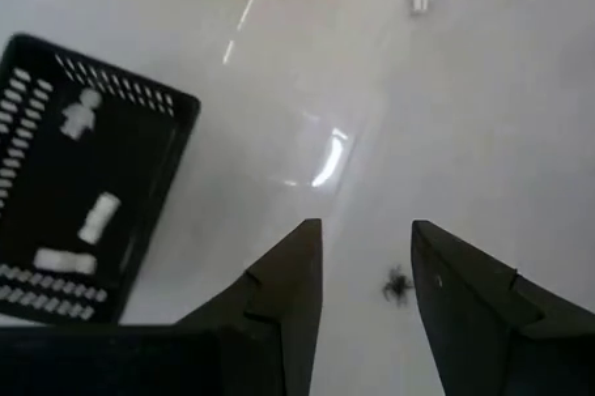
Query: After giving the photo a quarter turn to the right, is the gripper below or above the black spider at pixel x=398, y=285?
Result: above
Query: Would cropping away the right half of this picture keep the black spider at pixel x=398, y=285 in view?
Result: no
